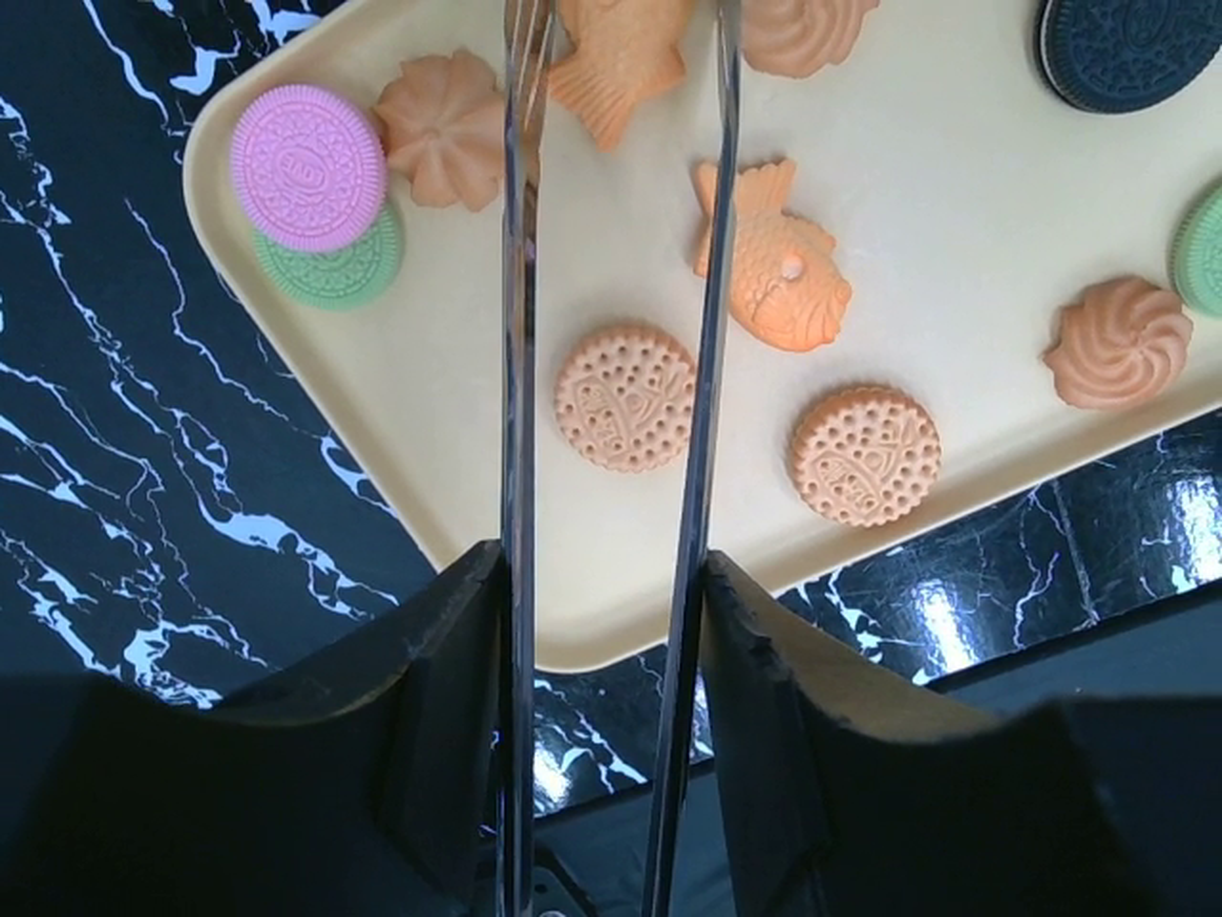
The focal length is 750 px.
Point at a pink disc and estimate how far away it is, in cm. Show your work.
Location: (308, 163)
Edge pixels: (308, 86), (308, 251)
Span in the image = 251 - 86 = 165 px
True span ≈ 4.3 cm
Distance from the camera = focal length × true span / span in the image = 750 × 4.3 / 165 = 19.5 cm
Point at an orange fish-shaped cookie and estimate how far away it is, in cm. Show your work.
Location: (625, 62)
Edge pixels: (556, 63), (683, 80)
Span in the image = √((683 - 556)² + (80 - 63)²) = 128 px
True span ≈ 3.5 cm
Distance from the camera = focal length × true span / span in the image = 750 × 3.5 / 128 = 20.5 cm
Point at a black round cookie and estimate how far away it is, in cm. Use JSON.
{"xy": [1114, 56], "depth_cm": 19.3}
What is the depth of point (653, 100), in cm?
21.1
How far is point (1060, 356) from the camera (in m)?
0.231
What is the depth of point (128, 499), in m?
0.273
